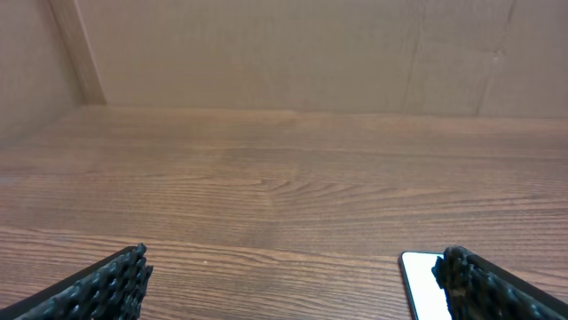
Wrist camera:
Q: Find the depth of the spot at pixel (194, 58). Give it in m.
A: 0.592 m
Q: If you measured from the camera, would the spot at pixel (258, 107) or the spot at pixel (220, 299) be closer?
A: the spot at pixel (220, 299)
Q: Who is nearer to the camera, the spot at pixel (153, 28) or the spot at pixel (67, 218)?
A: the spot at pixel (67, 218)
